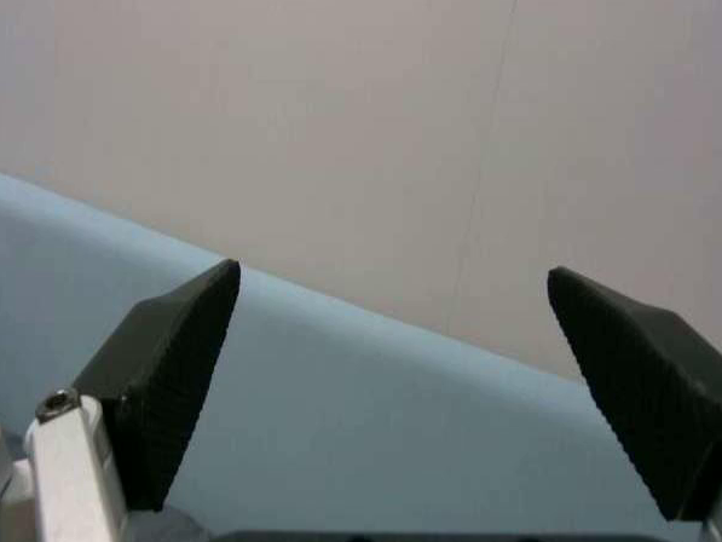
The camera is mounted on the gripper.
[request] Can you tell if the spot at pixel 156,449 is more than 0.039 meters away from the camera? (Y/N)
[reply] Y
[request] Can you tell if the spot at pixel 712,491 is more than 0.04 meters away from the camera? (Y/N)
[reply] Y
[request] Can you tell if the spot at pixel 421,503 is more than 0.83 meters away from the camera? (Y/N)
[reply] N
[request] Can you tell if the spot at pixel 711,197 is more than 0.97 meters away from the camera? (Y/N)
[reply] N
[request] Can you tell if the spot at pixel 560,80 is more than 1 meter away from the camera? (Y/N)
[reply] N
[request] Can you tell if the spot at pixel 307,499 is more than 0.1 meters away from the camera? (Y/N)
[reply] Y
